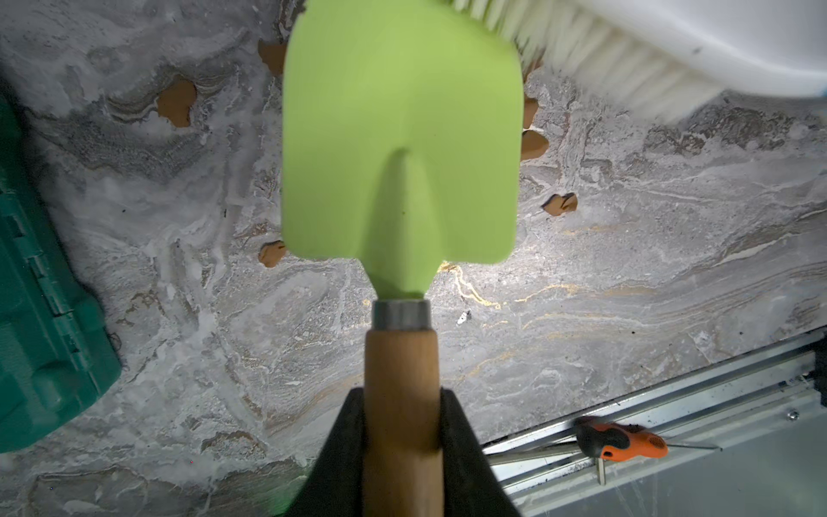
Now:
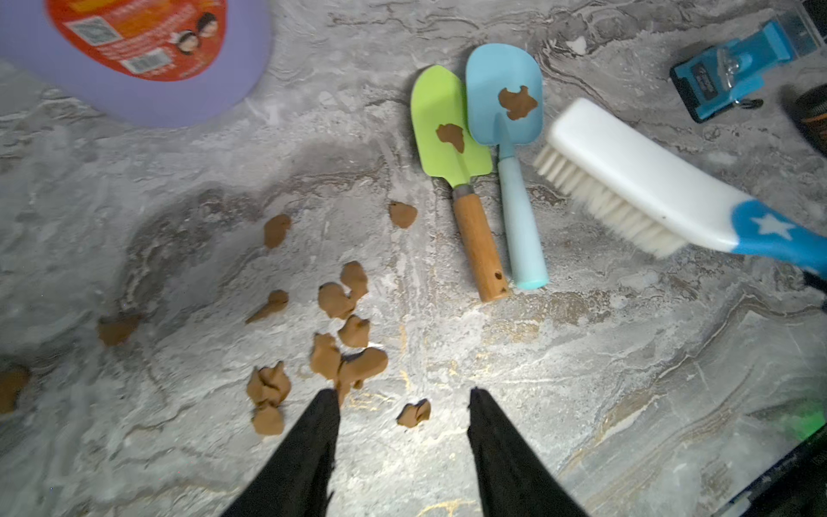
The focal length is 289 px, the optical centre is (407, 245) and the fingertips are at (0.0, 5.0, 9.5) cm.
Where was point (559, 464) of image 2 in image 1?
[675, 274]
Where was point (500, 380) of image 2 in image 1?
[648, 189]
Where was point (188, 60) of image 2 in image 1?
out of view
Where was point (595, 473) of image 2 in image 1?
[703, 288]
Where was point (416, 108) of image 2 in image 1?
out of view
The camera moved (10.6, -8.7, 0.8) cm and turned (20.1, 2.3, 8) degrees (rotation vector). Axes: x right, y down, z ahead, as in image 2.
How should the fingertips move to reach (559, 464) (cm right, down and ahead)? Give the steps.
In image 1: (675, 274)
Lens distortion: small, but non-square pixels can throw off triangulation
Estimated depth ≈ 23.3 cm
Right of the camera ≈ 12.3 cm
Down from the camera ≈ 16.6 cm
Offset = (right, down, depth) - fingertips = (12.3, 16.6, 23.3) - (0.0, 5.0, 9.5) = (12.3, 11.6, 13.8) cm
Between the fingers? no
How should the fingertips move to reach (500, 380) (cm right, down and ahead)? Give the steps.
In image 1: (648, 189)
Lens distortion: small
With the camera's turn undone = (648, 189) rotated by (-20.1, -2.3, -8) degrees = (621, 261)
Disparity in x = 621 - 500 = 121 px
Pixels from centre = 621 - 407 = 214 px
Depth = (focal length × move right - pixels from centre × move ahead) / disparity = (289 × 10.6 - 214 × 0.8) / 121 = (3063.4 - 171.2) / 121 = 2892.2 / 121 = 23.9 cm
Right of the camera ≈ 7.7 cm
Down from the camera ≈ 10.5 cm
Offset = (right, down, depth) - fingertips = (7.7, 10.5, 23.9) - (0.0, 5.0, 9.5) = (7.7, 5.5, 14.4) cm
Between the fingers? no
